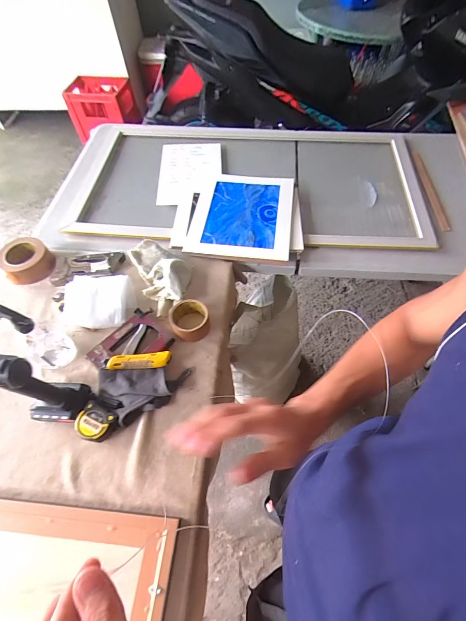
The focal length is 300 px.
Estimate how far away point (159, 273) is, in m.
0.729
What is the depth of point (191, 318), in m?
0.660
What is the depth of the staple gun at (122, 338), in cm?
67.2
